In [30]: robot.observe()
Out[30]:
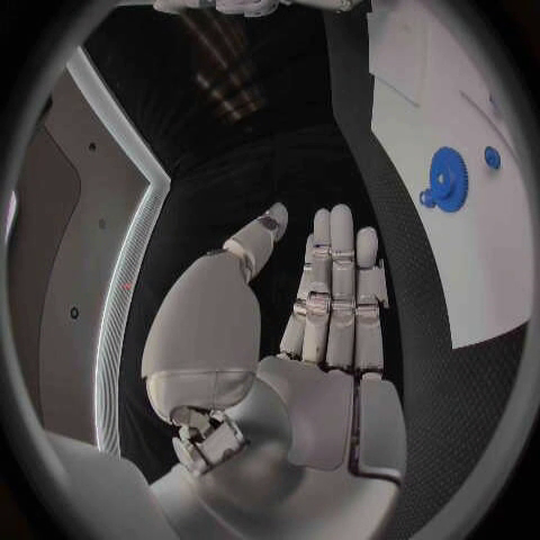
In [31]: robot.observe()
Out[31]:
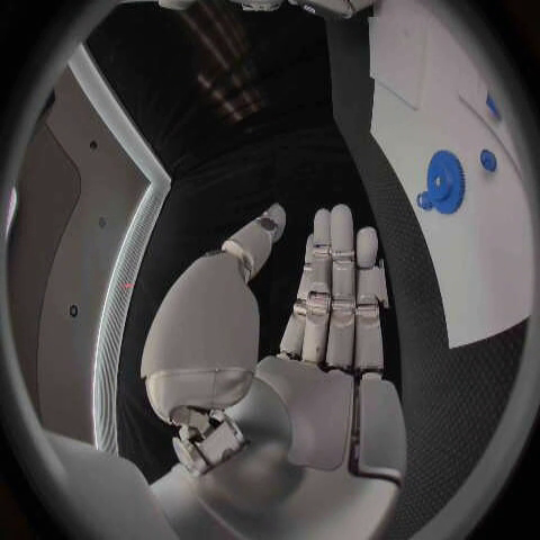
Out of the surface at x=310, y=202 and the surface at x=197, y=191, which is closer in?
The surface at x=310, y=202

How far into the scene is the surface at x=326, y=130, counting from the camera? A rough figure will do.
Roughly 0.99 m

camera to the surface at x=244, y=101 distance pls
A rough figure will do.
Roughly 0.90 m

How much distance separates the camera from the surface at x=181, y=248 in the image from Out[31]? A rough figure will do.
Roughly 1.04 m

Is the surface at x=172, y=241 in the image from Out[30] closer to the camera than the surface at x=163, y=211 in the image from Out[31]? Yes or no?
Yes

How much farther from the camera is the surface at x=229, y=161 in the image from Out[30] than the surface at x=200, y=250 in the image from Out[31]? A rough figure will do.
0.24 m

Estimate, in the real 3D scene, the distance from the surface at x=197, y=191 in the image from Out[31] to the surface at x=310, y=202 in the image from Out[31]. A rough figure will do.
Roughly 1.00 m

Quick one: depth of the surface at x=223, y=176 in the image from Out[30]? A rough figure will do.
Roughly 1.14 m

